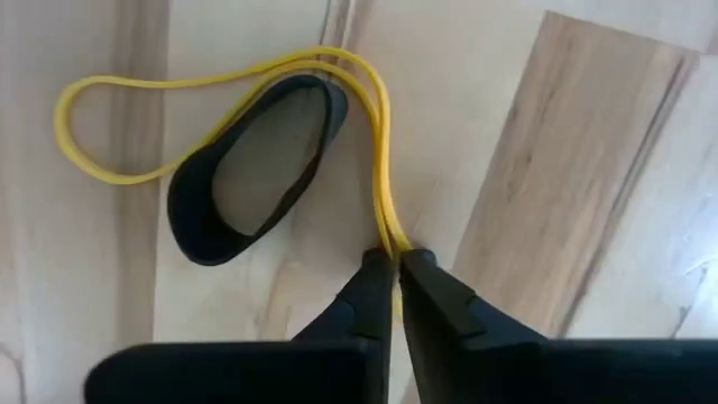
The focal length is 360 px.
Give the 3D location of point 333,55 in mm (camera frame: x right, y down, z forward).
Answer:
(-7, -34, 83)

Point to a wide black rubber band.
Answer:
(258, 168)

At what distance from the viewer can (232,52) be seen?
8.3 cm

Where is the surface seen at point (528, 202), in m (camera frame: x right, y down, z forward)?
(0.043, 0.000, 0.095)

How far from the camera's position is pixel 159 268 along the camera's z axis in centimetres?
10.4

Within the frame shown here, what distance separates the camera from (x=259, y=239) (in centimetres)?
10.0

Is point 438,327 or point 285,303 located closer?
point 438,327

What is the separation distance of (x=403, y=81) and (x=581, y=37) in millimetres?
41

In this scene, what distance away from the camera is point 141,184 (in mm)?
95

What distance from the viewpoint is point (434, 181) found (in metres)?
0.093

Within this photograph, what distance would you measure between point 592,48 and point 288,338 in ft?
0.366

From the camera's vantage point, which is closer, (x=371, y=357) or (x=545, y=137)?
(x=371, y=357)

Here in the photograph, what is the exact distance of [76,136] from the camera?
3.57 inches

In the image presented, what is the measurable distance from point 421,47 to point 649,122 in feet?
0.192

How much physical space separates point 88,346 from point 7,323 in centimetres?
2.4

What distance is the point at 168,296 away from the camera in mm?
107

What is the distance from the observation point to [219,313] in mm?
109

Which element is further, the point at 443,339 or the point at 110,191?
the point at 110,191
